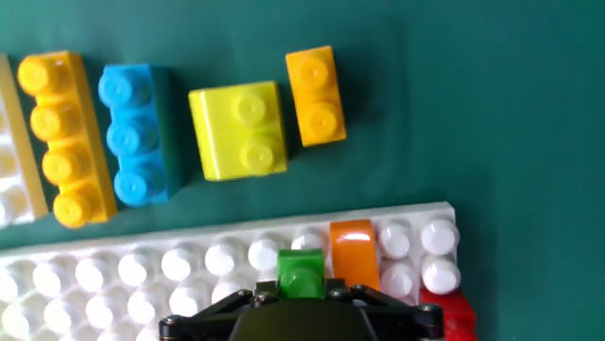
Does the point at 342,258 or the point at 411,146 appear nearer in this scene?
the point at 342,258

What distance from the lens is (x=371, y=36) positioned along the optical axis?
32.0 centimetres

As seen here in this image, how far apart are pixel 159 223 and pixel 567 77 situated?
34.1 cm

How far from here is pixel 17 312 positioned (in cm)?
32.7

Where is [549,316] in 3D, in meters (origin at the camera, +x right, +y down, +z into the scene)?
(0.211, 0.122, 0.372)

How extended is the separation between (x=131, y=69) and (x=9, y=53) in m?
0.120

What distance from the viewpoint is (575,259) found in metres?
0.360

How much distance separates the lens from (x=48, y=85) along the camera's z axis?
0.291 meters

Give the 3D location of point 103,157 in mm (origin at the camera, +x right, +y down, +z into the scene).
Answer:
(-158, -15, 335)

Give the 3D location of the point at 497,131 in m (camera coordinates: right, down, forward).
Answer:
(0.150, -0.035, 0.336)

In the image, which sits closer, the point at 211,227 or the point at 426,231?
the point at 426,231

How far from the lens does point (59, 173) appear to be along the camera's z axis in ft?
0.998

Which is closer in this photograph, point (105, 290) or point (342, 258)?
point (342, 258)

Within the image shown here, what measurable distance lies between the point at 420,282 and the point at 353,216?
0.239 feet

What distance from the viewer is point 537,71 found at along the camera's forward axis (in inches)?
12.83

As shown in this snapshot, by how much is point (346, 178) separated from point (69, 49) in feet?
0.763

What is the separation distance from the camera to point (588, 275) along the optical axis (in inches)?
14.29

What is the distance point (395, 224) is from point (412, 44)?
13.6 cm

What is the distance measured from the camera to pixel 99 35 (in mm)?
320

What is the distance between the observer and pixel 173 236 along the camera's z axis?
340mm

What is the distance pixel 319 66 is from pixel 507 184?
0.187 meters

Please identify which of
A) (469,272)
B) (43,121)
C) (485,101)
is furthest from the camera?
(469,272)

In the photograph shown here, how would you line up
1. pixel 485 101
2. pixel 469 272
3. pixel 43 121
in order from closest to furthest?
pixel 43 121, pixel 485 101, pixel 469 272
